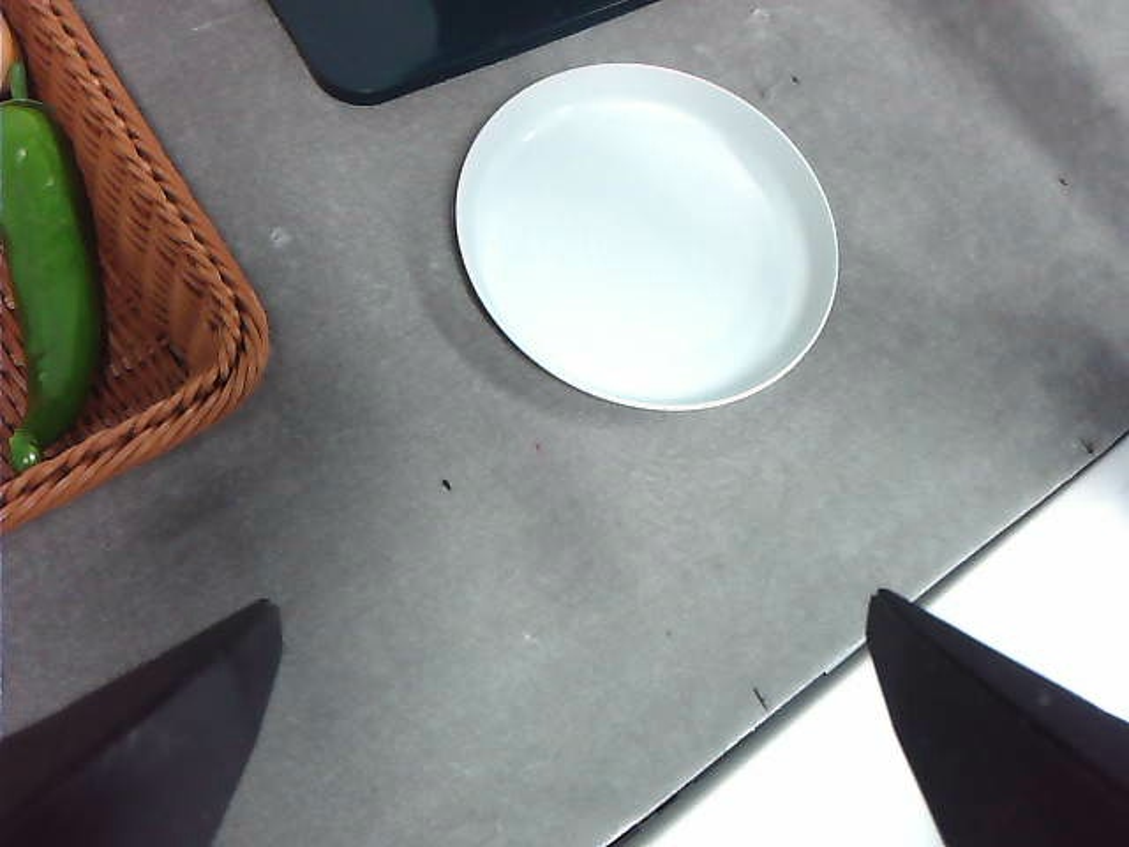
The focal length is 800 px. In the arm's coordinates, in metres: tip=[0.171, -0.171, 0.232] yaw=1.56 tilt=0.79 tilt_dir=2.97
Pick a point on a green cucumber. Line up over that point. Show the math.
Green cucumber: at (44, 265)
Going straight down, the gripper lands at: (496, 715)
Gap right in the image ~ -0.179 m
Gap up in the image ~ 0.156 m
Image right, in the arm's axes = (cos(yaw), sin(yaw)) = (cos(1.56), sin(1.56)) = (0.011, 1.000)
Image up, in the arm's axes = (-sin(yaw), cos(yaw)) = (-1.000, 0.011)
Move = gap right * image right + gap up * image up = -0.179 * (0.011, 1.000) + 0.156 * (-1.000, 0.011) = (-0.158, -0.177) m
Goal = tip + move = (0.171, -0.171) + (-0.158, -0.177) = (0.013, -0.348) m
Distance to move = sqrt((-0.158)**2 + (-0.177)**2) = 0.237 m
Lined up before the move (within 0.02 m)? 0.237 >= 0.02, so no
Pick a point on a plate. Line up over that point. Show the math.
Plate: at (648, 235)
Going straight down, the gripper lands at: (496, 715)
Gap right in the image ~ 0.067 m
Gap up in the image ~ 0.223 m
Image right, in the arm's axes = (cos(yaw), sin(yaw)) = (cos(1.56), sin(1.56)) = (0.011, 1.000)
Image up, in the arm's axes = (-sin(yaw), cos(yaw)) = (-1.000, 0.011)
Move = gap right * image right + gap up * image up = 0.067 * (0.011, 1.000) + 0.223 * (-1.000, 0.011) = (-0.222, 0.069) m
Goal = tip + move = (0.171, -0.171) + (-0.222, 0.069) = (-0.051, -0.102) m
Distance to move = sqrt((-0.222)**2 + 0.069**2) = 0.232 m
Lined up before the move (within 0.02 m)? 0.232 >= 0.02, so no
